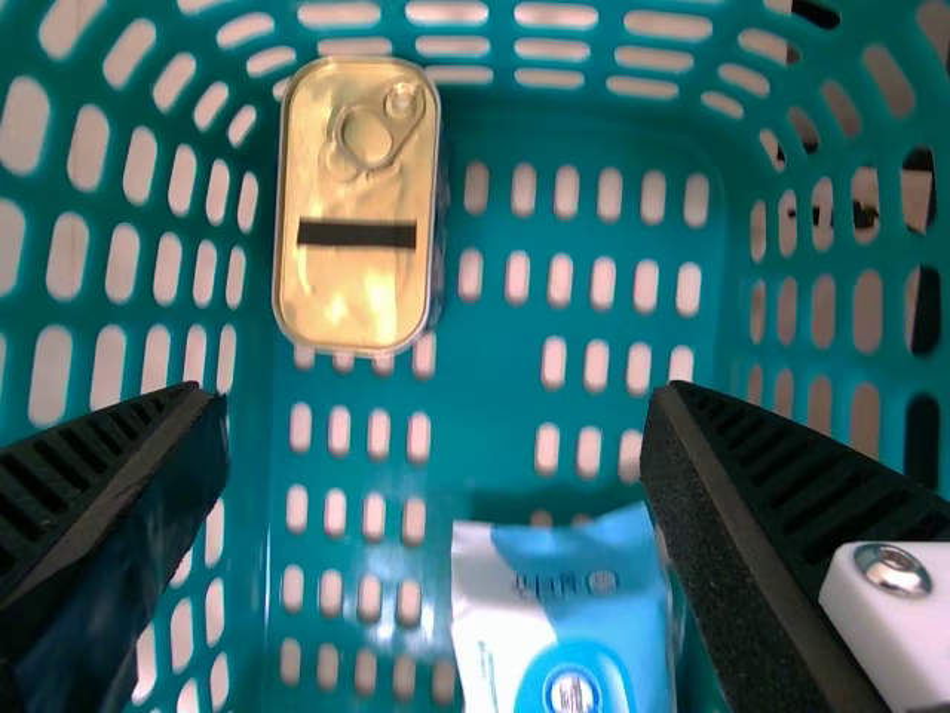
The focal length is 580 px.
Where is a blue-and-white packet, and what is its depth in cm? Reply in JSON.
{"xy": [564, 615], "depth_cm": 20.6}
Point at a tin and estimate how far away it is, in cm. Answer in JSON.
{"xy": [358, 207], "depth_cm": 20.2}
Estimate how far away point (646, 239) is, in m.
0.244
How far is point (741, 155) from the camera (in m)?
0.223
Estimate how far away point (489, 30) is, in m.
0.188
